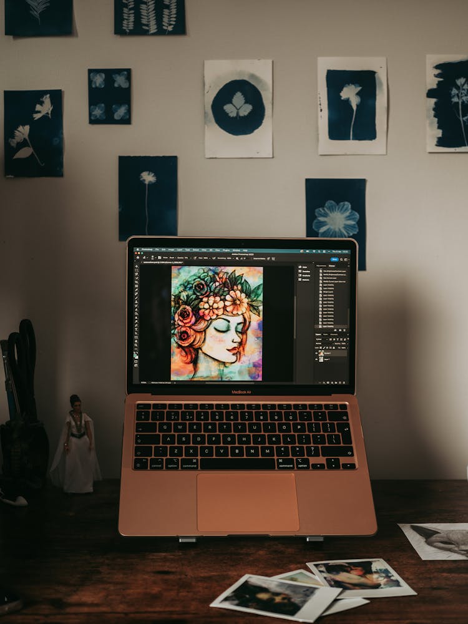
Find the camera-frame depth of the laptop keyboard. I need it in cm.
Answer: 110.7 cm
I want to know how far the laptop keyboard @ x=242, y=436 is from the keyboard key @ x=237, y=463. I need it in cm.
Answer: 3.9 cm
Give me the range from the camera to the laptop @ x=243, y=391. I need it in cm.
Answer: 115.6 cm
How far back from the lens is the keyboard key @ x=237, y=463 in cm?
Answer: 108.3 cm
